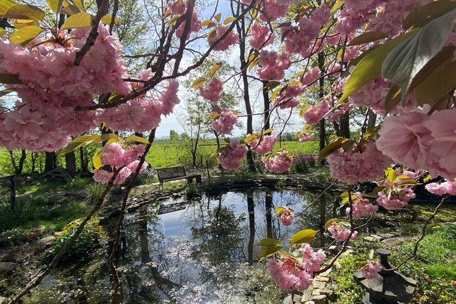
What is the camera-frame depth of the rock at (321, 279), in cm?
344.1
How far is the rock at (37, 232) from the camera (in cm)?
506.6
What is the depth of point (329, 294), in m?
3.107
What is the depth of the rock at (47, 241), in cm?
483.2
